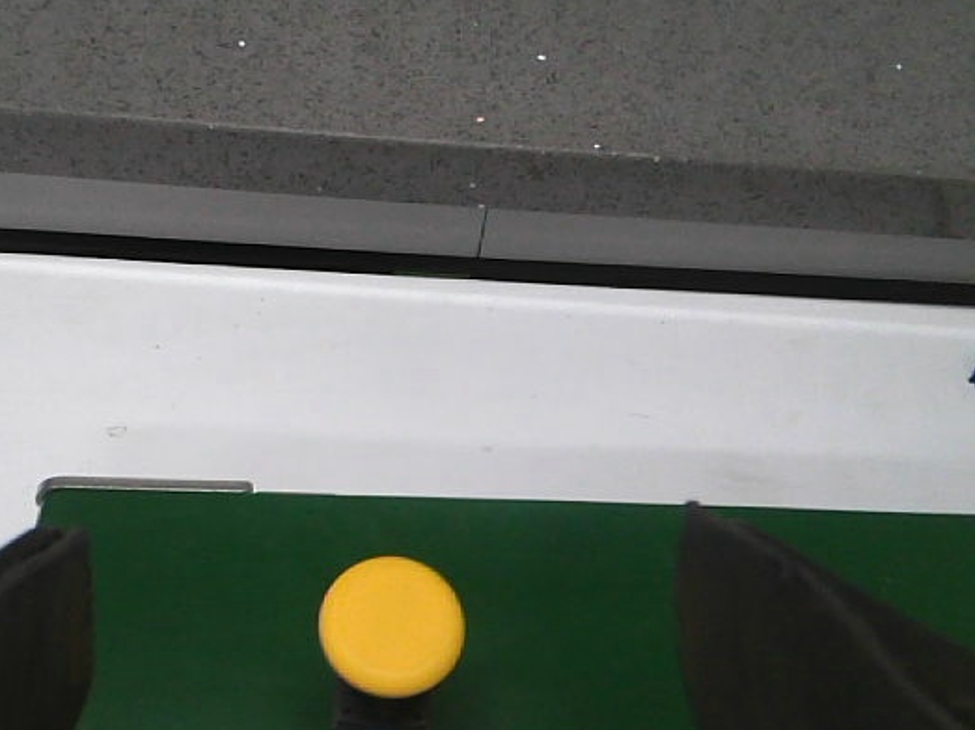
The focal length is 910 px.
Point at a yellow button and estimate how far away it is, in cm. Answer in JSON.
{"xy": [390, 619], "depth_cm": 25.6}
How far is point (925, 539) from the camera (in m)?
0.35
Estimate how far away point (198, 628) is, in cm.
31.4
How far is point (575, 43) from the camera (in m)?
0.51
